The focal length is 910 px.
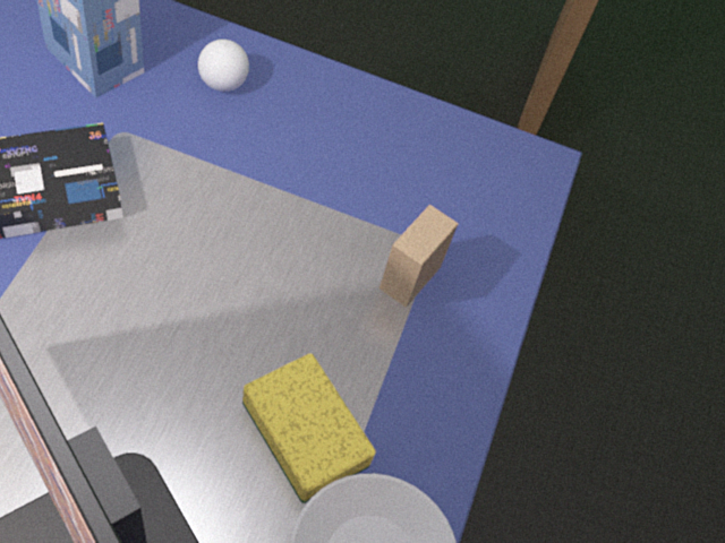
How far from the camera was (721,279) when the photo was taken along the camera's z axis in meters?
2.010

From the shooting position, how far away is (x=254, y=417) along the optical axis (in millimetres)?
814

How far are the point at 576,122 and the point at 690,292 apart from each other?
1.636 feet

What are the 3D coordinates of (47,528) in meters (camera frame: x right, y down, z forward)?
(-0.258, 0.211, 0.738)

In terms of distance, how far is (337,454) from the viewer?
2.571ft

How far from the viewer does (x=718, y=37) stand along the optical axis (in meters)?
2.448

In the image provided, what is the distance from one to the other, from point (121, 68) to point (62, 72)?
0.241ft

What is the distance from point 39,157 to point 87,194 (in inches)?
2.64

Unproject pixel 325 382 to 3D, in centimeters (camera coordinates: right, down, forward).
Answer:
(-3.3, 10.0, 81.8)

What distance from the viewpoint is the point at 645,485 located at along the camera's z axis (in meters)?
1.721

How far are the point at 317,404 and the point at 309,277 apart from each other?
0.158m

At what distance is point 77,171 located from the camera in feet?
2.943

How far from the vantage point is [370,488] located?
792 millimetres

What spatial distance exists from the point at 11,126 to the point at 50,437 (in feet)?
2.298

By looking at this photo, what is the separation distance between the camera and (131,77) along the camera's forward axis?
1025 millimetres

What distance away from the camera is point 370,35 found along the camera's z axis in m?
2.265

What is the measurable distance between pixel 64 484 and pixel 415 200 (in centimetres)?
68.2

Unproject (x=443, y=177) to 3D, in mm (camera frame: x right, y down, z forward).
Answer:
(90, -105, 1016)
